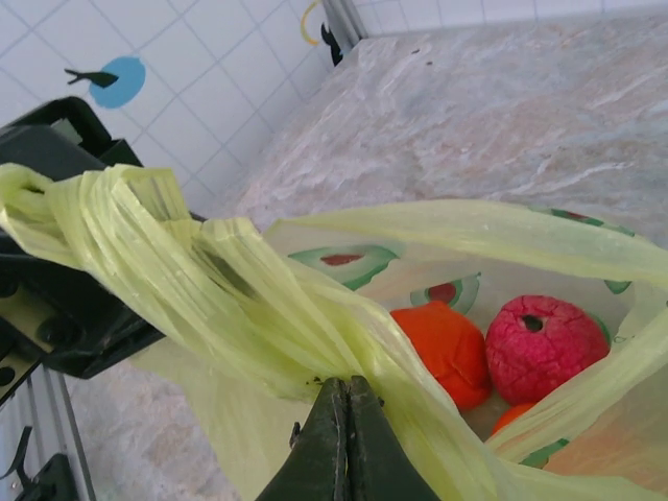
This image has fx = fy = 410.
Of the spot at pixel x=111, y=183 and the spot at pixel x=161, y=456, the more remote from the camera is the spot at pixel x=161, y=456.
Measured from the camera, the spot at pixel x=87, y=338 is twelve centimetres away.
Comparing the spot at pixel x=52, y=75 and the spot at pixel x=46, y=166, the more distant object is the spot at pixel x=52, y=75.
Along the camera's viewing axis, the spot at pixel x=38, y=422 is fifty-one centimetres out.
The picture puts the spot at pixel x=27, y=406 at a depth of fifty-four centimetres.
